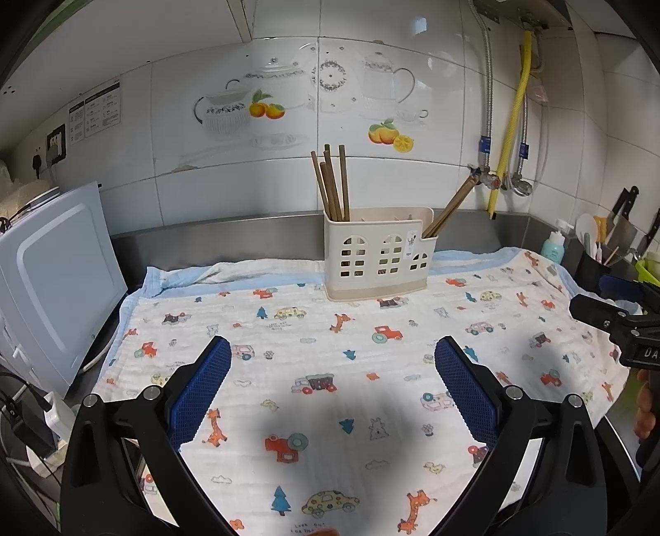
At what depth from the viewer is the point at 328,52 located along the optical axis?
0.348 metres

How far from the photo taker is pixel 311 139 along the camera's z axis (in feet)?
1.417

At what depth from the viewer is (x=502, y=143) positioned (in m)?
0.487

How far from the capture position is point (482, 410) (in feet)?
0.211

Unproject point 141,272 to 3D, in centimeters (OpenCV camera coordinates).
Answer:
(-42.6, 1.3, 45.0)

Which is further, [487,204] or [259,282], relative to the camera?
[487,204]

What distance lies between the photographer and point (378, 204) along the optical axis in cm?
52.2

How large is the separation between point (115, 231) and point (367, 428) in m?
0.618

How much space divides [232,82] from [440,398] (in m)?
0.590

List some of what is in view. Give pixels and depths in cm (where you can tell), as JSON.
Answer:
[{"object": "cream plastic utensil holder", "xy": [378, 252], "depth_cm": 39.4}, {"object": "white appliance", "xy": [54, 280]}, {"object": "patterned cloth", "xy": [351, 388], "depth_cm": 27.9}]

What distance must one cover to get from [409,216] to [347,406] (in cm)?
33.5

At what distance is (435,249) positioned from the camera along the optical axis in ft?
1.886

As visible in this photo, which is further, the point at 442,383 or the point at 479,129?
the point at 479,129

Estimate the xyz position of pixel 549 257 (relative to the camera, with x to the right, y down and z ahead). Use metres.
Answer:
(0.561, -0.024, 0.480)

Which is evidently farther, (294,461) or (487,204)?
(487,204)

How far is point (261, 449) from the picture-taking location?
0.665 ft

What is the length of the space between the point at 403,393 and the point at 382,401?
29mm

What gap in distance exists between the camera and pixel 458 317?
38.7 cm
